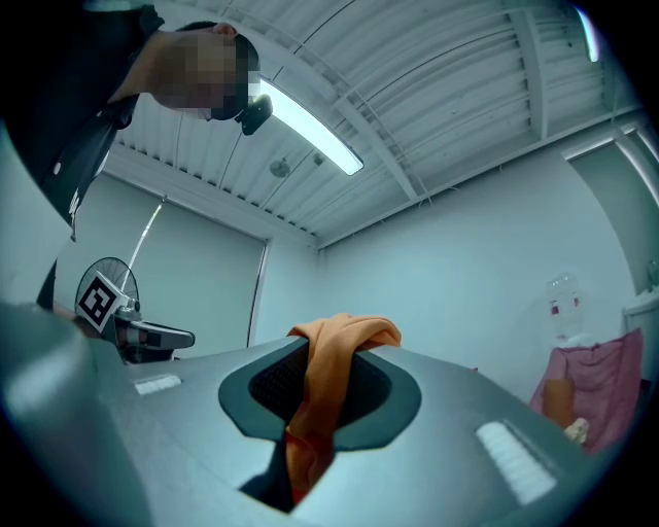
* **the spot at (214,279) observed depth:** 1.76 meters
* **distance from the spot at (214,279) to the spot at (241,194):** 1.22 meters
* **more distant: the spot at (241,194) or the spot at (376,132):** the spot at (241,194)
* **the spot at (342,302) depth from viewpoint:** 2.27 meters
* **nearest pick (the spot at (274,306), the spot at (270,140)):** the spot at (270,140)
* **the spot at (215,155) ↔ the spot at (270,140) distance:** 0.71 meters
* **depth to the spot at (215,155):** 1.34 meters
